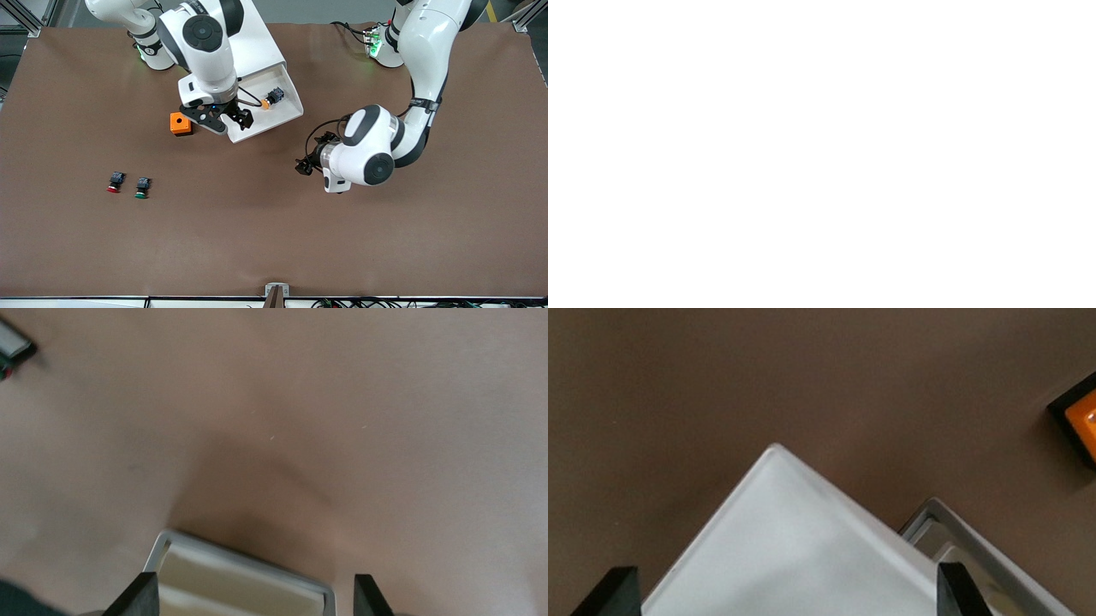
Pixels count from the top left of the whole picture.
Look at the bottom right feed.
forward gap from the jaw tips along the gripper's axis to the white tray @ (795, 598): 85 mm.
